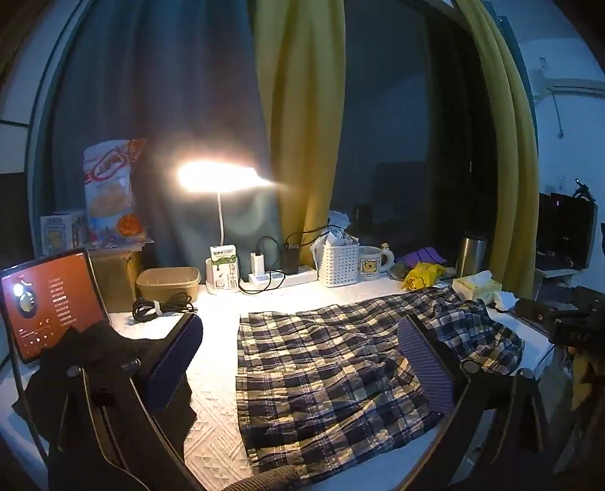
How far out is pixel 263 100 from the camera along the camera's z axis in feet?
1.492

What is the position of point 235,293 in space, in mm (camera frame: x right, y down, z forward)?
(-161, 109, 566)

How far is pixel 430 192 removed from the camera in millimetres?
996

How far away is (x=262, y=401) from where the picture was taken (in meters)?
0.227

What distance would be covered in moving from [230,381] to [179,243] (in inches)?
16.00

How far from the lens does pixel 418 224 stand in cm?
96.2

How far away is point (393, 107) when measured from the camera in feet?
2.676

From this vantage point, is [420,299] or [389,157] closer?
[420,299]

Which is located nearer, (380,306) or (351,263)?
(380,306)

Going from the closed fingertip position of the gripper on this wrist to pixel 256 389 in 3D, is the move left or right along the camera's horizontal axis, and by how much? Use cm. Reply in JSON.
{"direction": "left", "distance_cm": 5.2}

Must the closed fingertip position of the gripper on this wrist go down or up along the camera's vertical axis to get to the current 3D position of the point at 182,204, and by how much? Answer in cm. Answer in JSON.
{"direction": "up", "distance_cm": 15.0}

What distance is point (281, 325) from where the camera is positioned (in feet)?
1.390

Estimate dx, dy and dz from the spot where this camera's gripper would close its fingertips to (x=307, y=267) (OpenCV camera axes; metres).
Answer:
(0.026, 0.014, 0.555)

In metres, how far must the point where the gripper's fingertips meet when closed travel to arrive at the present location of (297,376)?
0.193

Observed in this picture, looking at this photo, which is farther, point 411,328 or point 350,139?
point 350,139

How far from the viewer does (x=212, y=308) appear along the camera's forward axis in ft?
1.591

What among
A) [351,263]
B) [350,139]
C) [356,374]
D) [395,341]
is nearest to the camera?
[356,374]

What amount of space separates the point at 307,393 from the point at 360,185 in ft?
2.389

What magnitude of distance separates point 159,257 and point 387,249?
66.8cm

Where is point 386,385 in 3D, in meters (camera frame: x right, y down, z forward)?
(0.116, 0.178, 0.254)

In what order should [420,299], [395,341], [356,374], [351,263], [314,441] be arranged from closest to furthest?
[314,441]
[356,374]
[395,341]
[420,299]
[351,263]

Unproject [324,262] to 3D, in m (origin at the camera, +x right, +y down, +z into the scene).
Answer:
(0.068, 0.032, 0.612)

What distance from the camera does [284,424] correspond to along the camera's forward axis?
20.0cm

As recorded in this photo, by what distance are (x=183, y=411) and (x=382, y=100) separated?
44.74 inches

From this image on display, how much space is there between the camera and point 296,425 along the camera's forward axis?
20.0cm

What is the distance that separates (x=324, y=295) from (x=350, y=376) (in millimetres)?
322

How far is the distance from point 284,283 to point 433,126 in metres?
1.051
